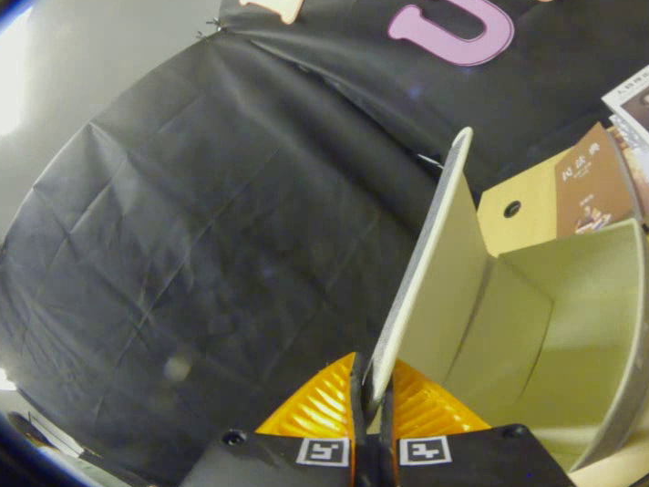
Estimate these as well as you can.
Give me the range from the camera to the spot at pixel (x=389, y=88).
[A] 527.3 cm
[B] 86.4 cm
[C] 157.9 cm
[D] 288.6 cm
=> B
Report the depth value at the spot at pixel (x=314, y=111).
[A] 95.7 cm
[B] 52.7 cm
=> A
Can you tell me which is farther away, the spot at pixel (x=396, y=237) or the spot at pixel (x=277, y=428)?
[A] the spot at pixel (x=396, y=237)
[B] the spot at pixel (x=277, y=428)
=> A
